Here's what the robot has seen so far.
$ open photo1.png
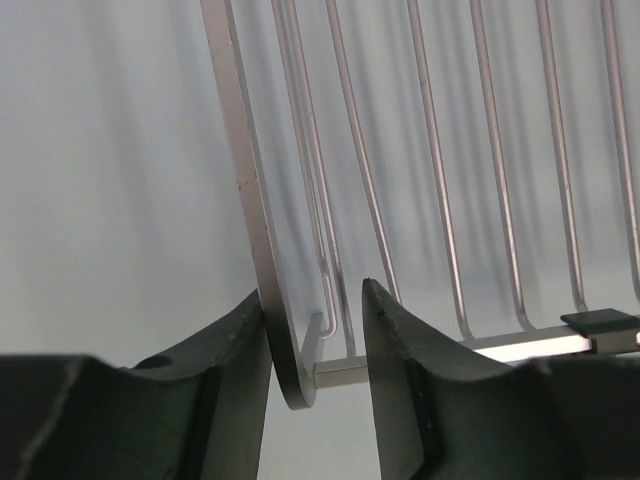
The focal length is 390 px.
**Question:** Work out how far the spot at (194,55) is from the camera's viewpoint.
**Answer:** Roughly 19.5 cm.

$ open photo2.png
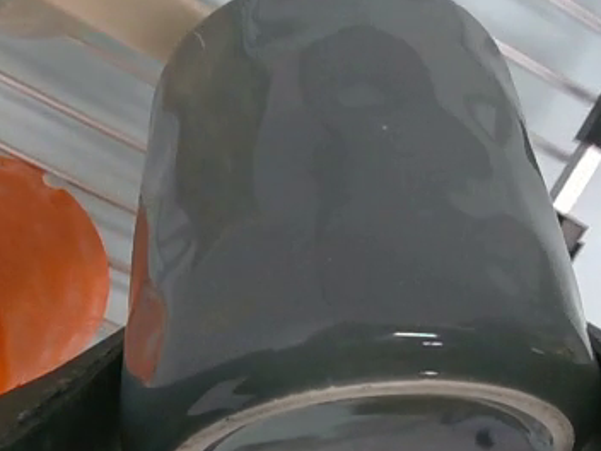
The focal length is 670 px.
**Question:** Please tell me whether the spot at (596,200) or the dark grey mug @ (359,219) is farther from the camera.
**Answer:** The spot at (596,200).

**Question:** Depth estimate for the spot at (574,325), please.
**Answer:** Roughly 10.3 cm.

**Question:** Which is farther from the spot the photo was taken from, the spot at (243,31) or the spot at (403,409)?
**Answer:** The spot at (243,31).

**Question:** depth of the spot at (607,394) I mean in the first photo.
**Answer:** Roughly 3.0 cm.

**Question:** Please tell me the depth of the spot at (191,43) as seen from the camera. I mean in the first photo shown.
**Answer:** Roughly 19.5 cm.

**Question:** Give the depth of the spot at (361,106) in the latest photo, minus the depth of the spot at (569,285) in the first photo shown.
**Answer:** -7.7 cm.

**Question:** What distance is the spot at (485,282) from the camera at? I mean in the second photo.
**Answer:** Roughly 9.9 cm.

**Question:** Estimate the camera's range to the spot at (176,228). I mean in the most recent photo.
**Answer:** Roughly 11.6 cm.

